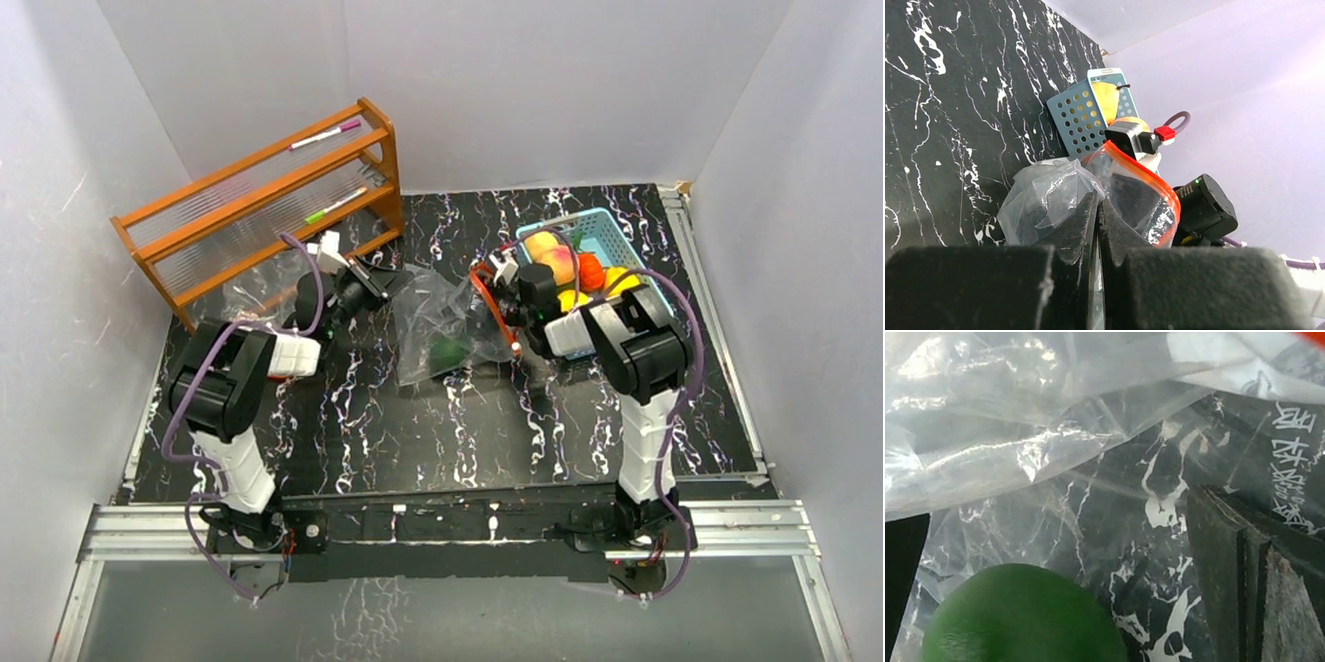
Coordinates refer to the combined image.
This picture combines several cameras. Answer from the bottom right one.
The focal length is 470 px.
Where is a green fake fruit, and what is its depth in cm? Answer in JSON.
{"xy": [1022, 649], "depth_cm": 14.0}
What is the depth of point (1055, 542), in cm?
22.1
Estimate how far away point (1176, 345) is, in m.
0.17
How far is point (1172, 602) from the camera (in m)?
0.16
